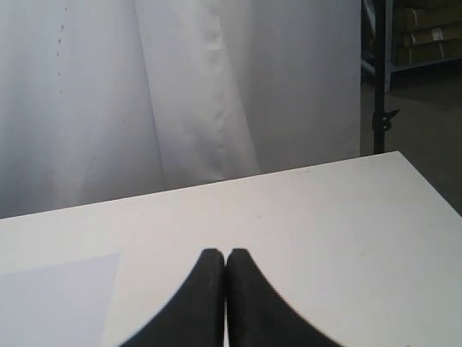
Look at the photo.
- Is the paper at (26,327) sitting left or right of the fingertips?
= left
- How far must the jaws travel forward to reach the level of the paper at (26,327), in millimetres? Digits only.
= 279
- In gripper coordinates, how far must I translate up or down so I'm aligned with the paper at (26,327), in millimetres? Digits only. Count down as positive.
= 231
